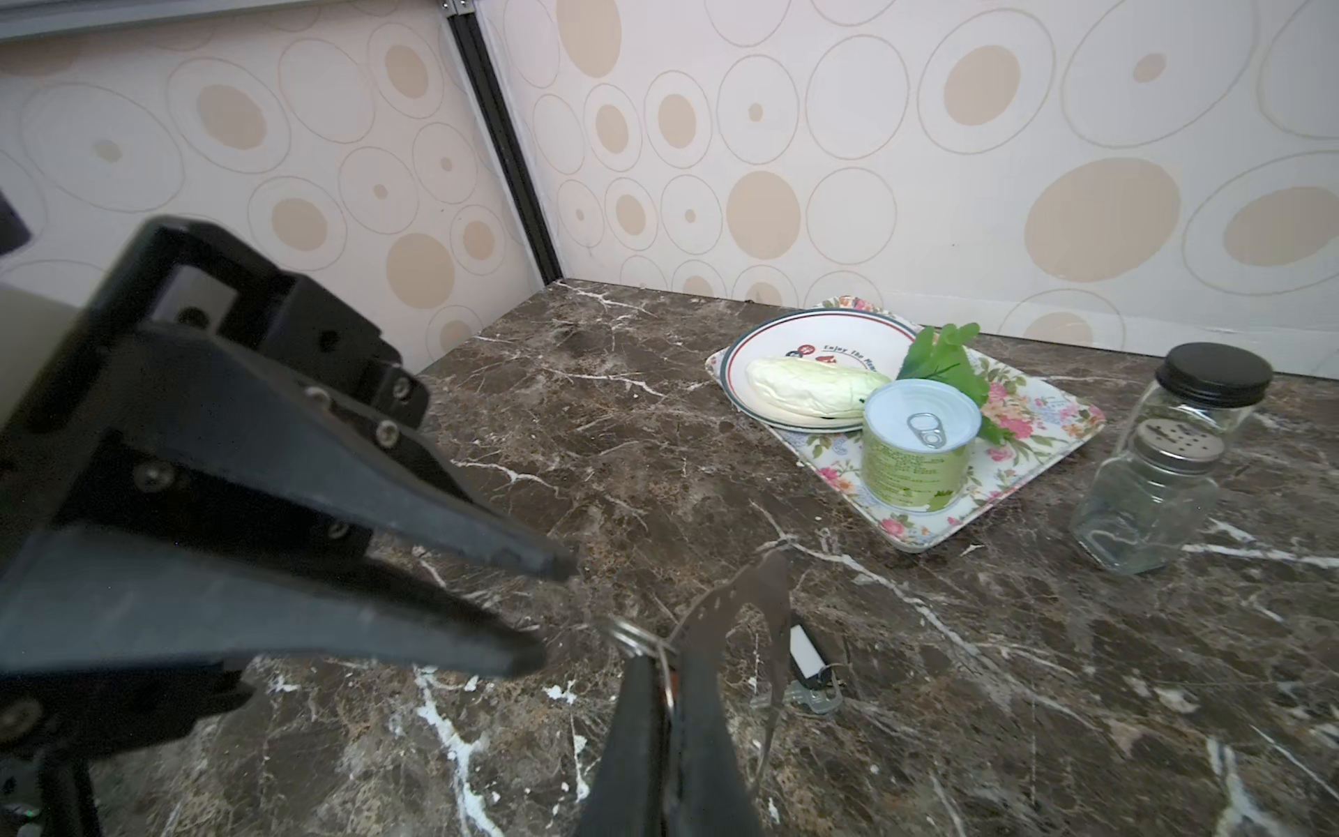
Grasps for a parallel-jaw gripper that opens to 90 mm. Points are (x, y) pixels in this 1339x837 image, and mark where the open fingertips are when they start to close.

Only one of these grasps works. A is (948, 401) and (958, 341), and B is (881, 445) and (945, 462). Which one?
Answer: A

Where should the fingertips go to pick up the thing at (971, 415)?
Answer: [[856, 421], [987, 452]]

